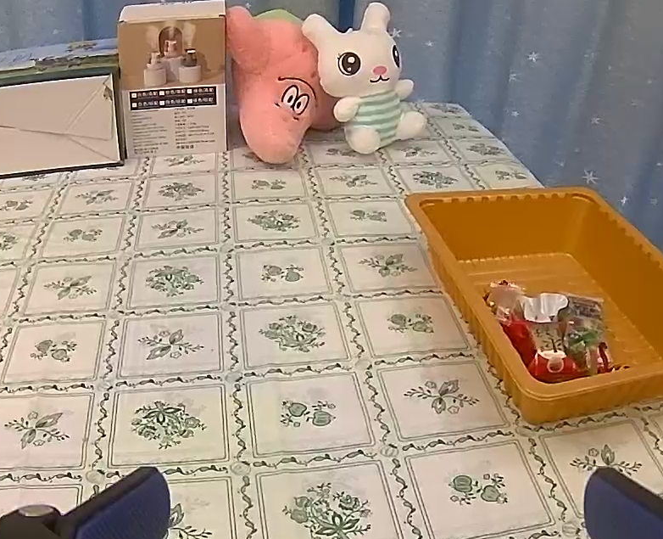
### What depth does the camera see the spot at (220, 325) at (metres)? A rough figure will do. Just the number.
0.53

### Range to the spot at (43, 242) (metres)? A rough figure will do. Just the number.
0.62

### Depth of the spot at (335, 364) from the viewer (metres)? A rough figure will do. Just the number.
0.49

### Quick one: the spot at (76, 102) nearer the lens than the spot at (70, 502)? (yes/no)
no

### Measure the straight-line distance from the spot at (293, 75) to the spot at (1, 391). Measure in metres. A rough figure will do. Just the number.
0.53

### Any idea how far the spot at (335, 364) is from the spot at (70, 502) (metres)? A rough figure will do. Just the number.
0.23

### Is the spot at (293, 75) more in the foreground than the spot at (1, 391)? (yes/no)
no

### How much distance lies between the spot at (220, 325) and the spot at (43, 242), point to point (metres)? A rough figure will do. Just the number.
0.24

